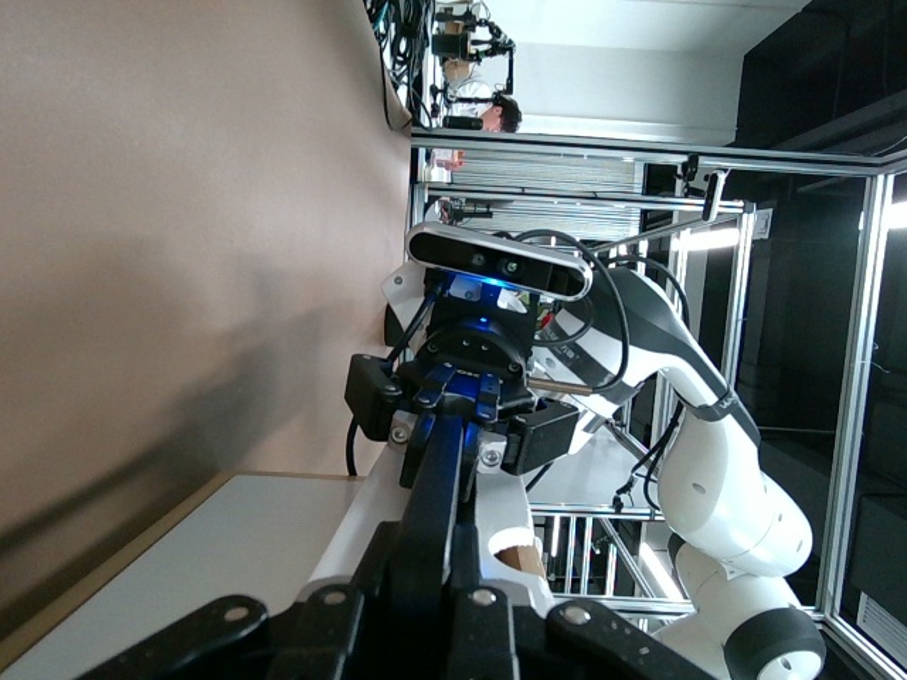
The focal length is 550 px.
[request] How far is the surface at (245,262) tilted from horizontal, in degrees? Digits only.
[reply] 0
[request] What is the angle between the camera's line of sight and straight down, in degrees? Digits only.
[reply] 89
